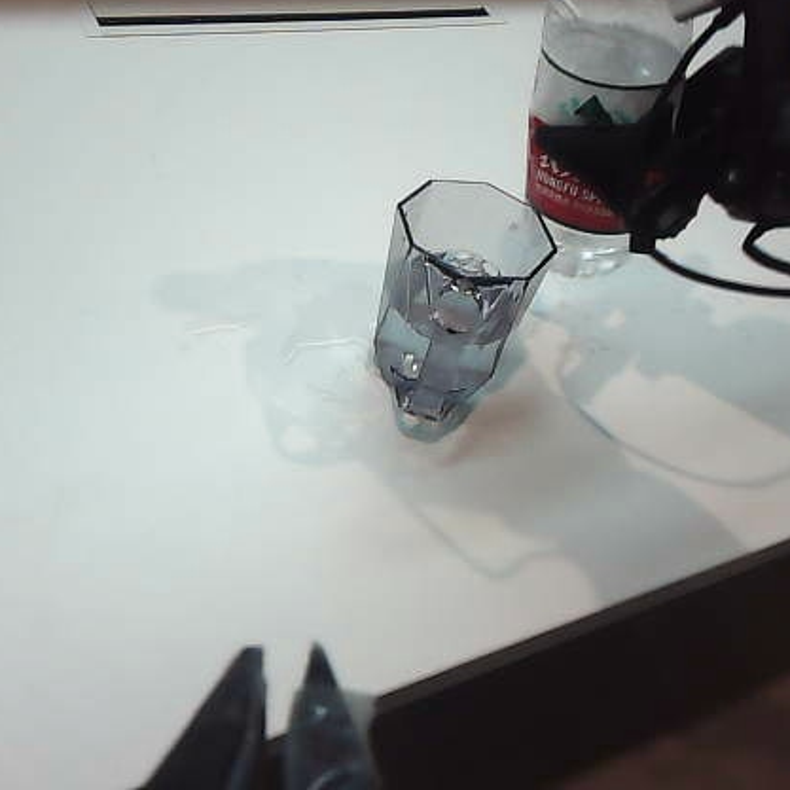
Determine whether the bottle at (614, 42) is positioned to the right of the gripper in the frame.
yes
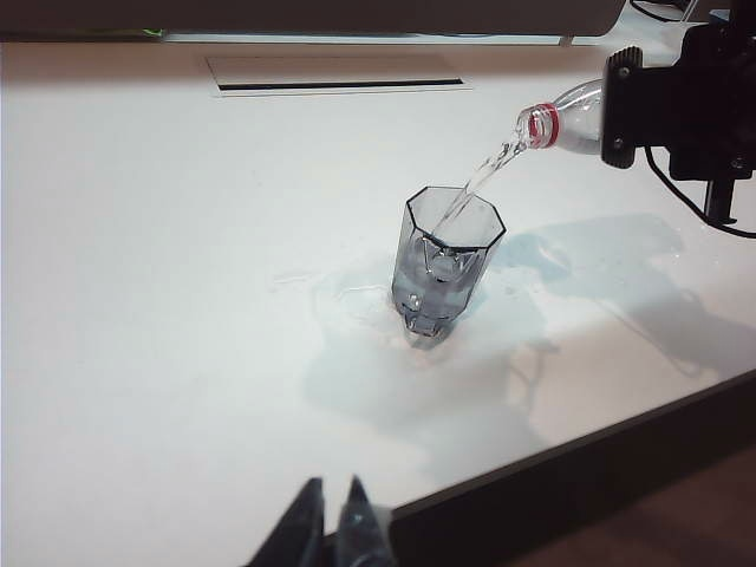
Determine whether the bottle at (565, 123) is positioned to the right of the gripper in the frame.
yes
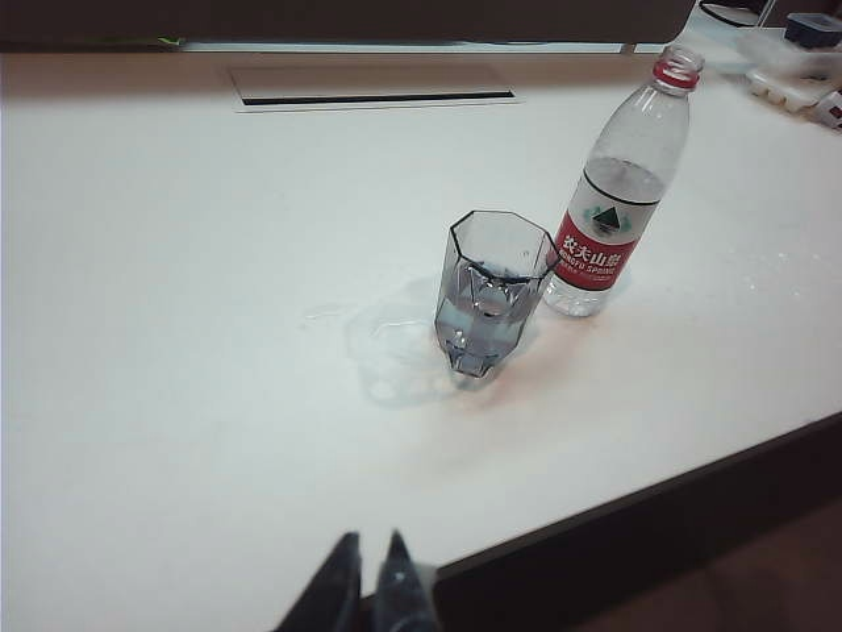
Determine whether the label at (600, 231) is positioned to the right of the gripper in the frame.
yes
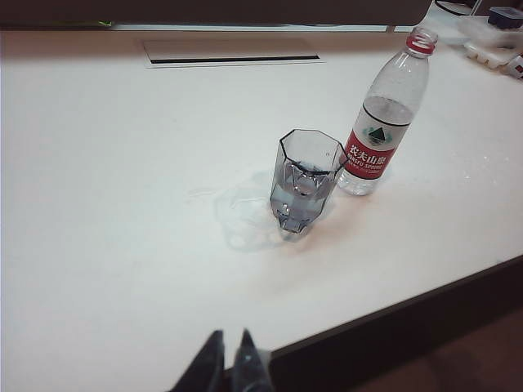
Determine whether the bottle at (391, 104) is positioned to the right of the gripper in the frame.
yes
